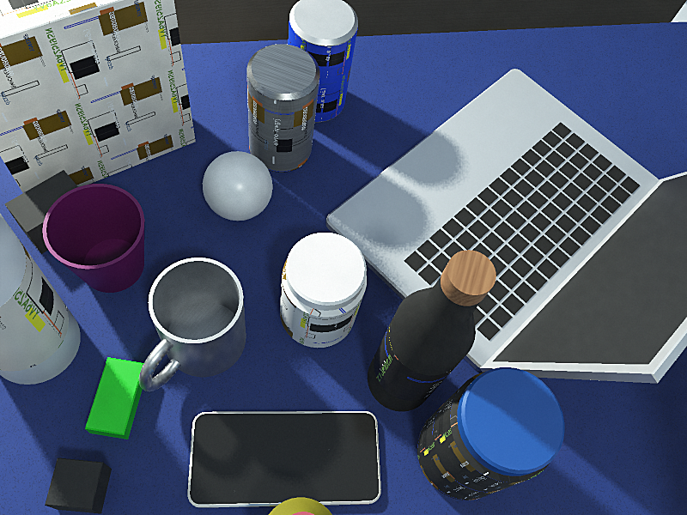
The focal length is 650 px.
Query: Find the distance between the jar @ (322, 289) and the camera.
Result: 515 millimetres
Query: Of the surface at (538, 174) and the surface at (78, 328), is the latter farther from the camera? Answer yes or no.
Result: no
Query: Distance between the can @ (282, 106) and the cup @ (98, 235) please
Result: 211 millimetres
Query: What is the range offset of the surface at (63, 361) behind the surface at (513, 405)?
Result: 103 millimetres
Query: How far off is the can @ (282, 106) from whoever took this picture?
Result: 582 millimetres
